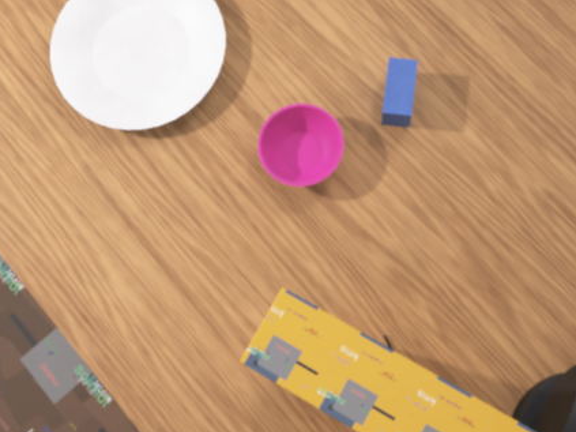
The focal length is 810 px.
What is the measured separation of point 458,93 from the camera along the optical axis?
84.9 cm

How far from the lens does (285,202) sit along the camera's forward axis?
2.755 ft

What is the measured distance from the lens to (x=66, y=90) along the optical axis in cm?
86.4

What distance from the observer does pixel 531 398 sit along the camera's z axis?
0.75 meters

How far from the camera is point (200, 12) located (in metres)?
0.88

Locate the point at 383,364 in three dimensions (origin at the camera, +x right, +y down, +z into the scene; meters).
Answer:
(0.061, 0.096, 0.521)

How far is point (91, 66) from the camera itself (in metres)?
0.88

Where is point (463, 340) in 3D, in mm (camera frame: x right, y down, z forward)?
(173, 122, 796)

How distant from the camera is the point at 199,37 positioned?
2.875 feet

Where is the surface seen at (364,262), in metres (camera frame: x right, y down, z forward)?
(0.077, 0.047, 0.820)

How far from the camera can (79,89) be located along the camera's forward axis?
0.87 meters

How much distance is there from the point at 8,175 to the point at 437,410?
55.9 cm

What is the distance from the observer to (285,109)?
827mm
